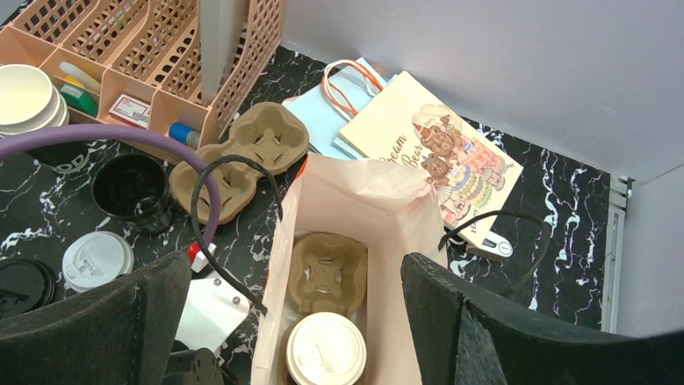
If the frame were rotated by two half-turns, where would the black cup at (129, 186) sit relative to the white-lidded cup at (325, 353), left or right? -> left
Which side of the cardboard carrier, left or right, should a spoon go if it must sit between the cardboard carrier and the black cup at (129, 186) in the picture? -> left
